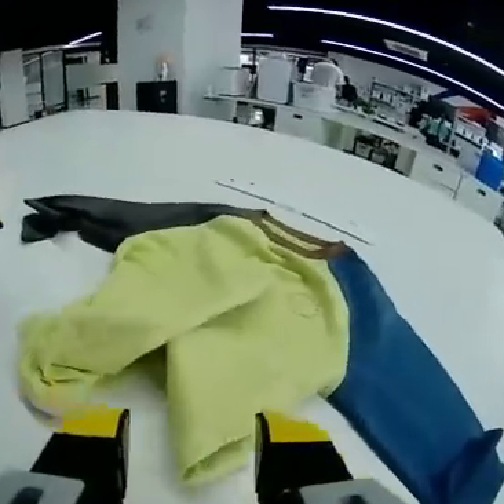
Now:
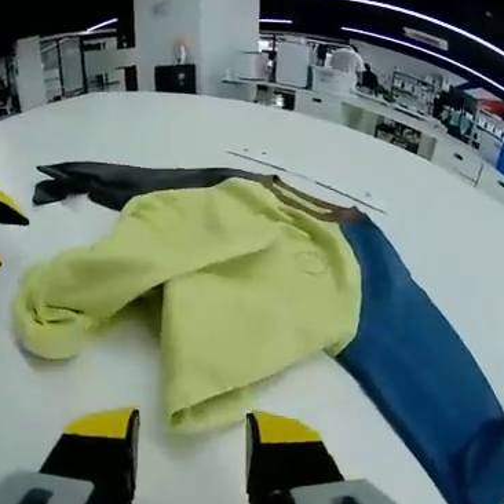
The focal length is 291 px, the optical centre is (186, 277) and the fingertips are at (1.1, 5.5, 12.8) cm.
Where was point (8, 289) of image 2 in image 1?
[7, 342]
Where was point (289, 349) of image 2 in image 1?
[285, 395]
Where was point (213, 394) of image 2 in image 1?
[218, 446]
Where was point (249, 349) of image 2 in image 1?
[250, 400]
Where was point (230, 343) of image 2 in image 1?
[233, 396]
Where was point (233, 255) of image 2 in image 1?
[231, 306]
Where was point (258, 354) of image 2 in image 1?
[256, 403]
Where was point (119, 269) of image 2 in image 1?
[122, 327]
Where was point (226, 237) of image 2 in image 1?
[223, 287]
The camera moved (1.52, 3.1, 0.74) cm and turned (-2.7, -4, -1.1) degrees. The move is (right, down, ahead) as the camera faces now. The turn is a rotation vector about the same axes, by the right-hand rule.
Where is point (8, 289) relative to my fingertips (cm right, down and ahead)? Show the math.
Match in image 1: (7, 342)
Lens distortion: too large to triangulate
Estimated depth: about 24.1 cm
Right of the camera: about -17.0 cm
Down from the camera: about 1.2 cm
From the fingertips = (right, down, depth) - fingertips = (-17.0, 1.2, 24.1) - (1.1, 5.5, 12.8) = (-18.1, -4.3, 11.3) cm
Would closing now pinch that exact spot? no
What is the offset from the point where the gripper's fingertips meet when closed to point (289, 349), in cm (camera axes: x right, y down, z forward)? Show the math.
Match in image 1: (285, 395)
Lens distortion: too large to triangulate
Estimated depth: about 18.7 cm
Right of the camera: about 7.1 cm
Down from the camera: about 4.9 cm
From the fingertips = (right, down, depth) - fingertips = (7.1, 4.9, 18.7) - (1.1, 5.5, 12.8) = (6.0, -0.6, 5.9) cm
Would closing now pinch that exact spot? no
